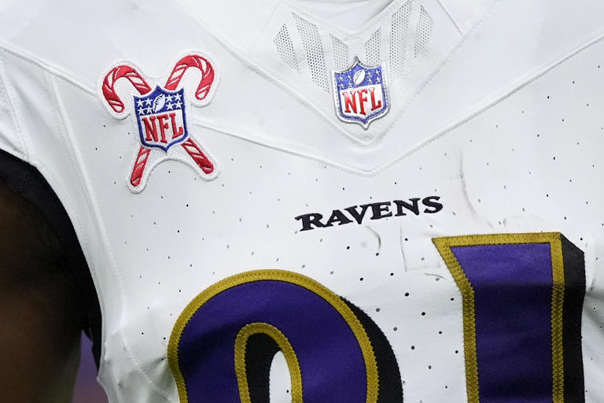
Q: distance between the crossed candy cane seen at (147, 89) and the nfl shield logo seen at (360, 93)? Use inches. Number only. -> 4.9
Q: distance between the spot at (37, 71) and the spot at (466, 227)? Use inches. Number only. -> 10.6
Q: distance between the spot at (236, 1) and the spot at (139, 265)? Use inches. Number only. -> 6.6
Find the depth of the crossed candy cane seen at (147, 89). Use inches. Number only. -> 33.0
